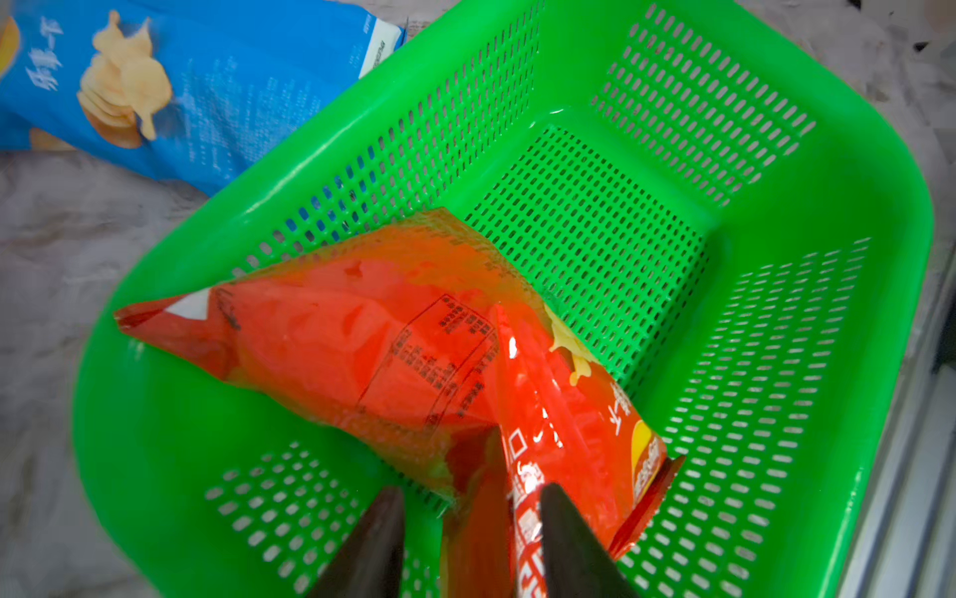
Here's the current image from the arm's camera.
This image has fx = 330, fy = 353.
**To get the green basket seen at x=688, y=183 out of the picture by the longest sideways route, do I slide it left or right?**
Left

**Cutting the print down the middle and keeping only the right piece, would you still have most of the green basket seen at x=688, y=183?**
Yes

